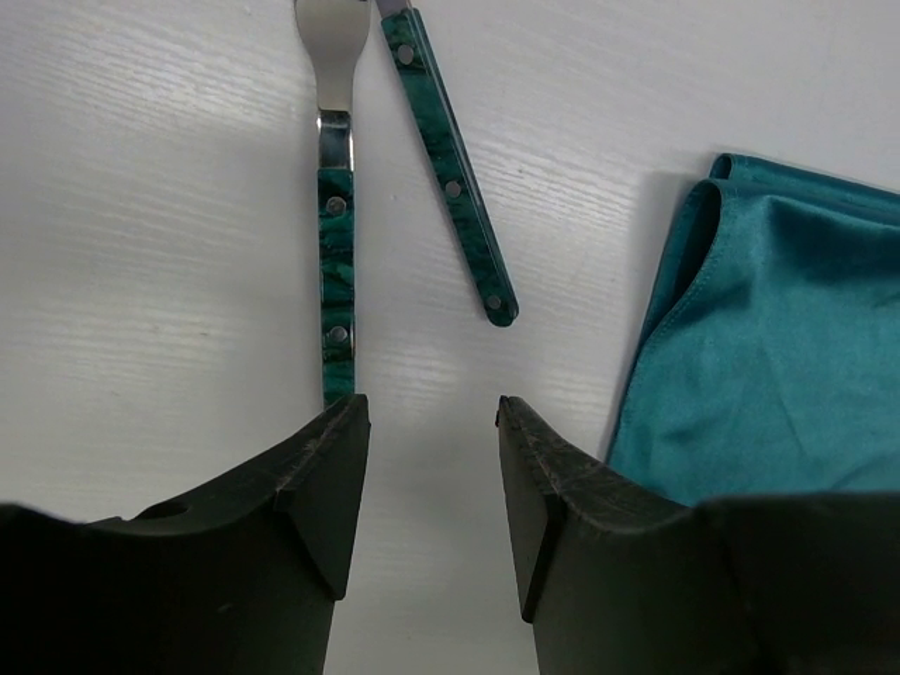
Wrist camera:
| gripper advance to level with the fork near (335, 239) | 0.07 meters |
| sideways move to the fork near (335, 239) | Left by 0.04 meters |
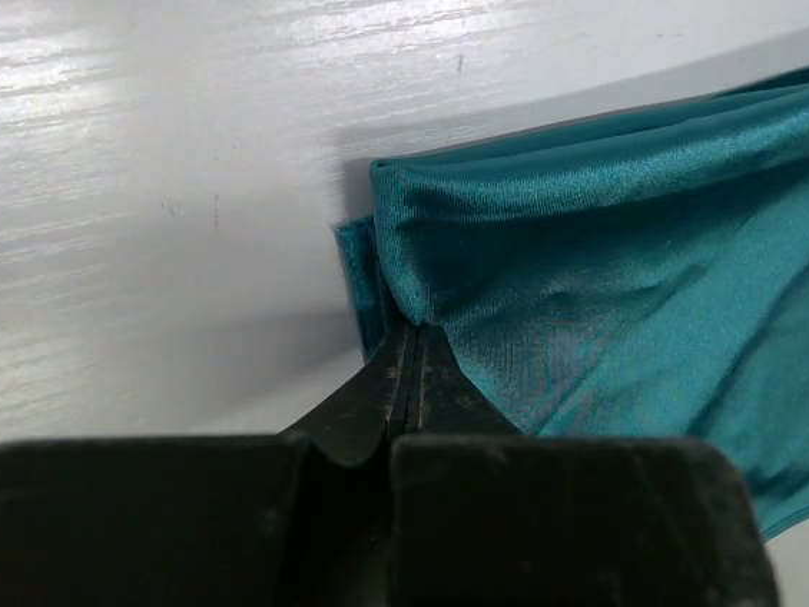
| gripper advance to level with the teal napkin near (623, 277) | 0.03 meters |
| sideways move to the teal napkin near (623, 277) | Right by 0.07 meters |
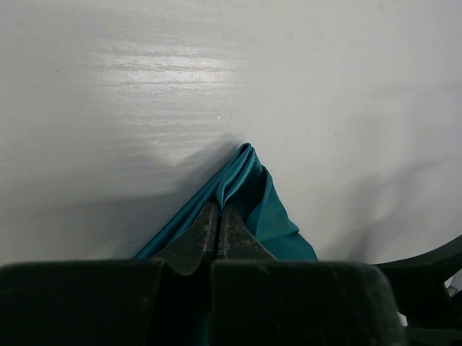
| sideways move to the napkin near (271, 216) | Right by 0.03 meters |
